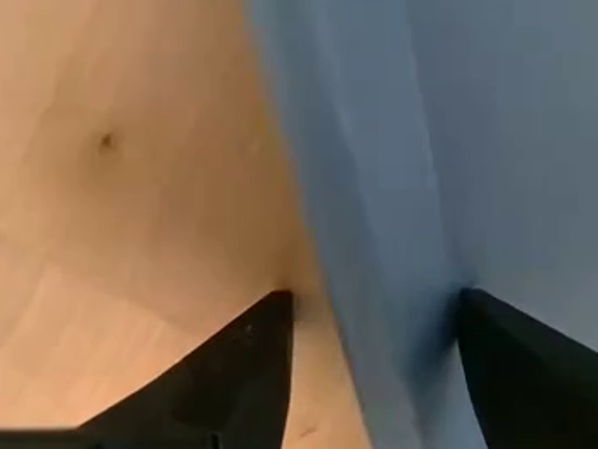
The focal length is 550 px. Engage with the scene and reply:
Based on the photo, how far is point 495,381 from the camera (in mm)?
87

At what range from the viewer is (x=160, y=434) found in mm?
57

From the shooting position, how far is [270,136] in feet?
0.299

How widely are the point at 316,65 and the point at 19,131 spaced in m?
0.049

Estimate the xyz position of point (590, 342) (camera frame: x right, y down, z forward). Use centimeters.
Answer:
(5.8, 2.3, 10.5)

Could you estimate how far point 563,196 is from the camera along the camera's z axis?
0.304 ft

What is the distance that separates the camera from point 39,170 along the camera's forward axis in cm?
9.4

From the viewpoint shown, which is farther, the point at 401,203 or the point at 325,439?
the point at 325,439

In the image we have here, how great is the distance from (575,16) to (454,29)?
0.060ft

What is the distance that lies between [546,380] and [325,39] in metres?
0.059

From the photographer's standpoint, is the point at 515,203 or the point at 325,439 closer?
the point at 515,203

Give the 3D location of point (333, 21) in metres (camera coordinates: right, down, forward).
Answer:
(0.005, -0.031, 0.084)

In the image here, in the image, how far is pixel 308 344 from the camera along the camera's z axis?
108 mm

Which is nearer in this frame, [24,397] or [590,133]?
[590,133]

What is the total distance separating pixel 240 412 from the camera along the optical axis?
0.068 m

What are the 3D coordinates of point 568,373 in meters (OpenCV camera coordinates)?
(0.035, 0.019, 0.069)

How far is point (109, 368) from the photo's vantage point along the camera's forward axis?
109mm

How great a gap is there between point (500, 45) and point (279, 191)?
0.139 feet

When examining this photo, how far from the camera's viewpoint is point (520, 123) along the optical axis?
0.288 ft
